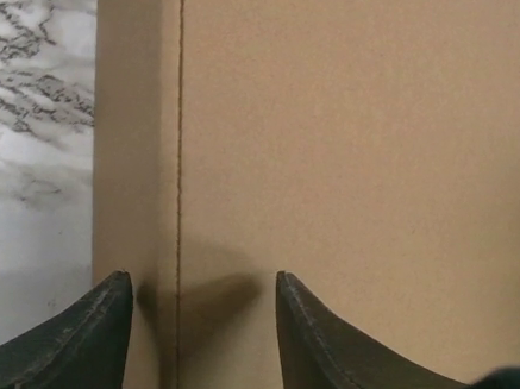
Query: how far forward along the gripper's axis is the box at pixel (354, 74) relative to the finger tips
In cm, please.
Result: 6.4 centimeters
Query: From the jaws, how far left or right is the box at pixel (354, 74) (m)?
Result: Right 0.050 meters
